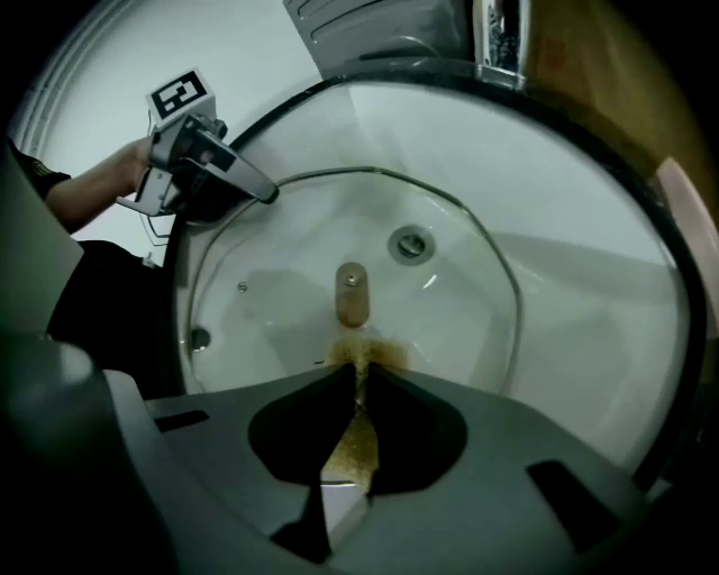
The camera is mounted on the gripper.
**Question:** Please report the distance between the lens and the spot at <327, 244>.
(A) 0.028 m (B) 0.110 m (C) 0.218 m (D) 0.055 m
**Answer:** C

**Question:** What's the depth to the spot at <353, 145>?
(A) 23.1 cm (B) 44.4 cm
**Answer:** A

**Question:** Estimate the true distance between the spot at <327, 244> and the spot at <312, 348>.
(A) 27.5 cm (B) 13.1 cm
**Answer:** B

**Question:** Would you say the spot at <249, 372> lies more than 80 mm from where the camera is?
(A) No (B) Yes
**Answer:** B

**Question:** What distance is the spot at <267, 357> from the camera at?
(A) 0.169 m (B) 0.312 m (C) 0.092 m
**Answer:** A

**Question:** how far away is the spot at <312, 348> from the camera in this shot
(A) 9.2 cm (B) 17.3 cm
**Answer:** B

